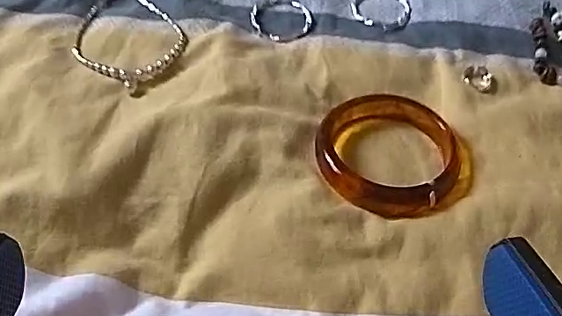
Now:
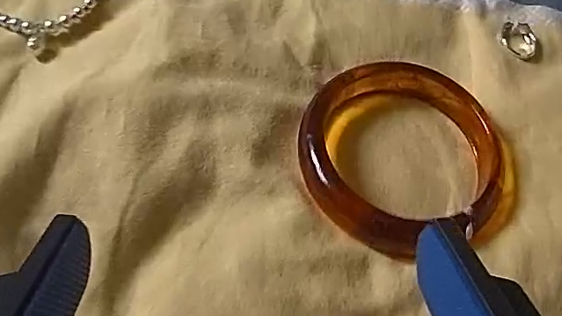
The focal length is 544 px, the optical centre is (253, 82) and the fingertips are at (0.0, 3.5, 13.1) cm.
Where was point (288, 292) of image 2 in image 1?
[309, 237]
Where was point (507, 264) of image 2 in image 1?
[462, 221]
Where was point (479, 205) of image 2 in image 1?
[439, 180]
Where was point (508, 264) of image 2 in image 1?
[462, 221]
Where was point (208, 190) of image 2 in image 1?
[255, 175]
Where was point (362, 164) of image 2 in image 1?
[359, 159]
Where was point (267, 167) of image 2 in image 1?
[294, 160]
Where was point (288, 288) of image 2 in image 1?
[308, 234]
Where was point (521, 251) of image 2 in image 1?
[473, 213]
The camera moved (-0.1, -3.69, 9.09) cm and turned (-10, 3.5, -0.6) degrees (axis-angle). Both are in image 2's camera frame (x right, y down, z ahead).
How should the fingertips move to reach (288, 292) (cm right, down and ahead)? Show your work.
Same point in image 1: (309, 237)
Lens distortion: noticeable, but triangulation still works here
Corrected for the turn = (309, 237) rotated by (10, -3.5, 0.6) degrees = (273, 138)
Parallax in y = 138 - 292 = -154 px
Pixels from centre = 138 - 82 = 56 px
Depth = (focal length · move down - pixels from centre · move ahead) / parallax = (544 · (-3.69) - 56 · 9.09) / (-154) = (-2007.36 - 509.04) / (-154) = -2516.4 / (-154) = 16.3 cm
Right of the camera ≈ 1.1 cm
Down from the camera ≈ 6.7 cm
From the fingertips = (right, down, depth) - fingertips = (1.1, 6.7, 16.3) - (0.0, 3.5, 13.1) = (1.1, 3.2, 3.2) cm
Would the fingertips close on that exact spot? no
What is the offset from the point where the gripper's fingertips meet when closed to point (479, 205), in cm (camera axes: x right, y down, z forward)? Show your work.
Same point in image 1: (439, 180)
Lens distortion: noticeable, but triangulation still works here
Corrected for the turn = (439, 180) rotated by (10, -3.5, 0.6) degrees = (399, 85)
Parallax in y = 85 - 205 = -120 px
Pixels from centre = 85 - 82 = 3 px
Depth = (focal length · move down - pixels from centre · move ahead) / parallax = (544 · (-3.69) - 3 · 9.09) / (-120) = (-2007.36 - 27.27) / (-120) = -2034.63 / (-120) = 17.0 cm
Right of the camera ≈ 7.7 cm
Down from the camera ≈ 4.2 cm
From the fingertips = (right, down, depth) - fingertips = (7.7, 4.2, 17.0) - (0.0, 3.5, 13.1) = (7.7, 0.7, 3.9) cm
Would the fingertips close on that exact spot? no
